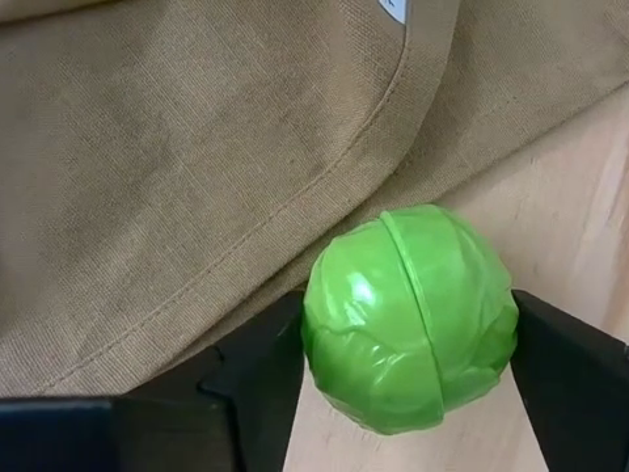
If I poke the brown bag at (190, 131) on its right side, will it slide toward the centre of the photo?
no

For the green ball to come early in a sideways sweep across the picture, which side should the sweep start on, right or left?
right

